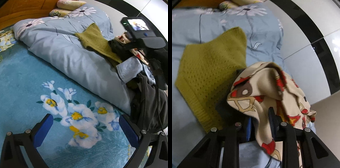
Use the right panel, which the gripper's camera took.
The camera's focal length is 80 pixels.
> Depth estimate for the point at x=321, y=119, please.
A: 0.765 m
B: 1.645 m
B
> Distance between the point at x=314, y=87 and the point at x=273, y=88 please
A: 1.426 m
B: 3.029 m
A
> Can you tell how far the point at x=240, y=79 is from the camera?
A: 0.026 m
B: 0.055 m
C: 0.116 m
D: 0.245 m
C
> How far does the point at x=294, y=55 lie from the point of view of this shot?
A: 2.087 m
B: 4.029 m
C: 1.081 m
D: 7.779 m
C
